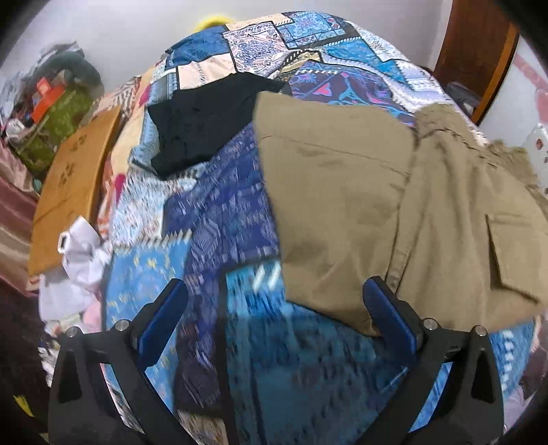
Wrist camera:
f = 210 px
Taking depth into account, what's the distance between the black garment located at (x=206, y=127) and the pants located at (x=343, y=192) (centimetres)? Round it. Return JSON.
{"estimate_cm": 31}
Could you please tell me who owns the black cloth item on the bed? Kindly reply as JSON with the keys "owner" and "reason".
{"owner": null, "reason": "The photo doesn't show who owns the black cloth item."}
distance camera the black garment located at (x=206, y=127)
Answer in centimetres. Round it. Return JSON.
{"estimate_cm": 33}
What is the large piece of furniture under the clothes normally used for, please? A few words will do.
Sleeping and resting
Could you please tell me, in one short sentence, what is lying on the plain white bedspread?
The bedspread isn't plain white but a mostly blue patchwork, with tan and black clothing lying on it.
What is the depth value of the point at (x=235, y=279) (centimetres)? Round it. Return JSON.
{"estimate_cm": 13}
